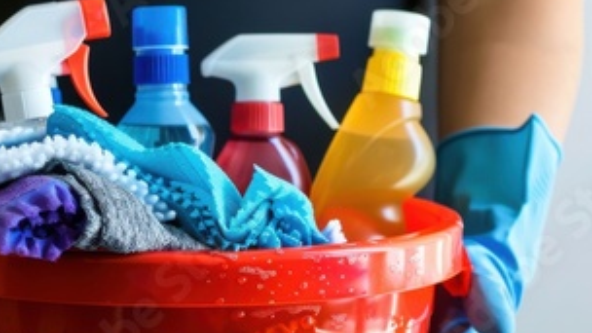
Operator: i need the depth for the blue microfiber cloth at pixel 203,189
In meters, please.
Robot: 0.791
